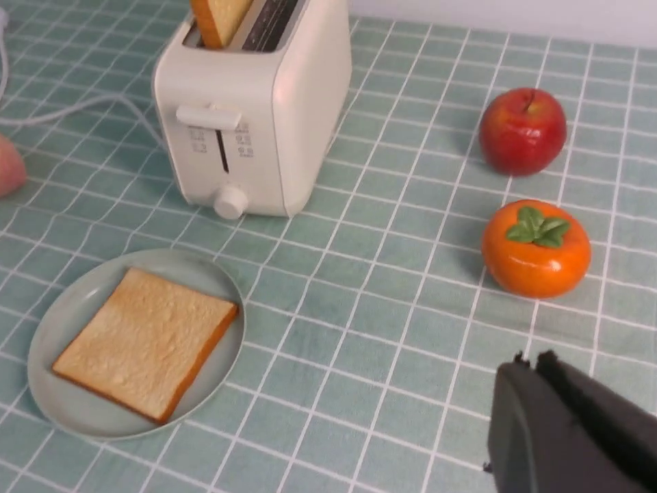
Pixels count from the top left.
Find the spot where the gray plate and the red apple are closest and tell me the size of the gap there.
roughly 27 cm
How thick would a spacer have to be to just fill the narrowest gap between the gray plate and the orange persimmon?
roughly 20 cm
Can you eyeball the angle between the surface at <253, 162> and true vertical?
roughly 1°
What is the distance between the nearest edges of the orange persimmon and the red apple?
roughly 8 cm
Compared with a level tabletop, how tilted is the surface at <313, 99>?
roughly 89°
